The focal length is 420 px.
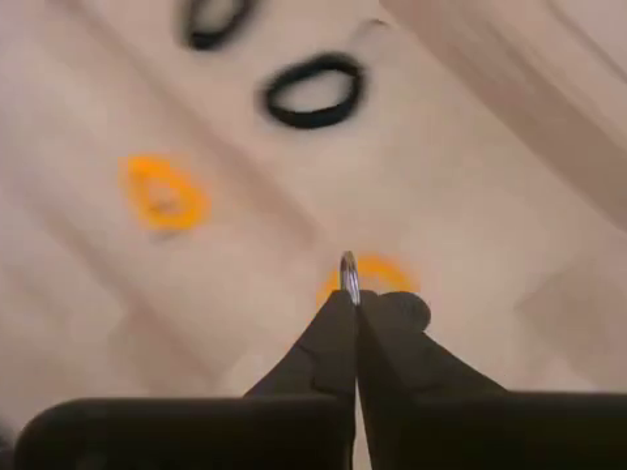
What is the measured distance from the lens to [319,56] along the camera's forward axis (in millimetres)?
231

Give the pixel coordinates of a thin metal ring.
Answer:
[348, 272]

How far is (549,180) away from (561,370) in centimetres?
10.8

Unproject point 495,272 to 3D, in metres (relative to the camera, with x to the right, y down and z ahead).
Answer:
(0.101, 0.021, 0.235)

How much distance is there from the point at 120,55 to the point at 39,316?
20.9 cm

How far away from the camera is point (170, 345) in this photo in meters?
0.301

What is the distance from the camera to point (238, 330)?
28.4 centimetres

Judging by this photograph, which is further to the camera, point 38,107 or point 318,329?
point 38,107

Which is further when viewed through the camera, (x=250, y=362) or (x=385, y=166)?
(x=250, y=362)

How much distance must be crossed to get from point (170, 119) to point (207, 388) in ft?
0.612

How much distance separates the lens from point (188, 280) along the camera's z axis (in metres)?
0.285

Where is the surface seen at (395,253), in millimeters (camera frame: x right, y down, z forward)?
(47, 11, 247)

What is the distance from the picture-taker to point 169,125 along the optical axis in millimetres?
263

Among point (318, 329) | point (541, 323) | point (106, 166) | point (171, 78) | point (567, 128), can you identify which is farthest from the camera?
point (106, 166)

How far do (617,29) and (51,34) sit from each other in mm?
319

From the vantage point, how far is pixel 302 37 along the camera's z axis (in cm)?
23.2

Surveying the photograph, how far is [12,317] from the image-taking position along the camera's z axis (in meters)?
0.334

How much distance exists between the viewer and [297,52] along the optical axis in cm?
23.4
